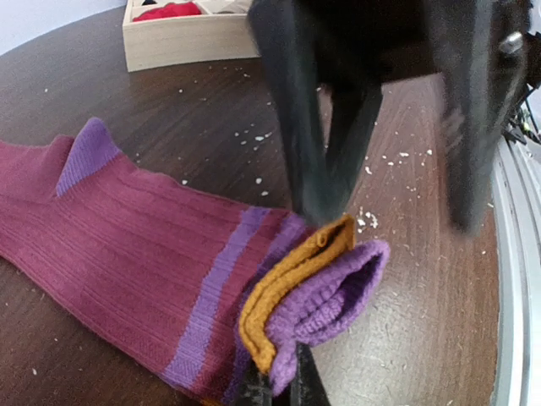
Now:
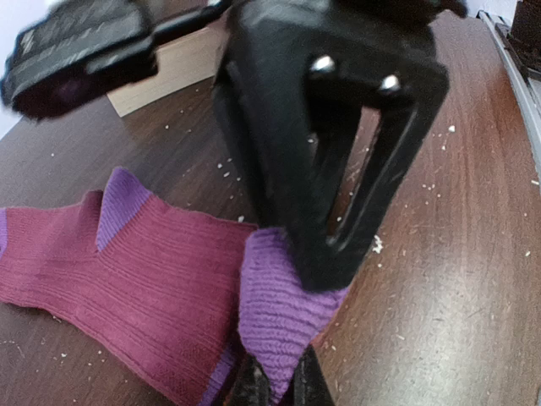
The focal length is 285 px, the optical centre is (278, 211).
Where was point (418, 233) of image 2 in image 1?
[404, 220]
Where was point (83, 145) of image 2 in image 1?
[85, 88]
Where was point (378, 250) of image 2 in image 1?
[374, 226]
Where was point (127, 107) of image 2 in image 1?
[138, 64]
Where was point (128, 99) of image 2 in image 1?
[143, 56]
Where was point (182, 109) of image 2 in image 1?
[196, 79]
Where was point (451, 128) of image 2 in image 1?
[429, 152]
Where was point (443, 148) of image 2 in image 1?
[422, 164]
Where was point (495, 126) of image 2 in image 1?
hidden
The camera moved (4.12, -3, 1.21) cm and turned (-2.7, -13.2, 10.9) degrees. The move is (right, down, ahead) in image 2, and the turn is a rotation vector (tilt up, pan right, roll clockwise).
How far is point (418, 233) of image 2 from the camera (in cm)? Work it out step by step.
Same point in image 1: (404, 220)
Lens distortion: too large to triangulate
Estimated depth ≈ 12.5 cm
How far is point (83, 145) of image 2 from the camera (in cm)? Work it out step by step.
Same point in image 1: (85, 88)
Lens distortion: too large to triangulate
Estimated depth ≈ 22.6 cm
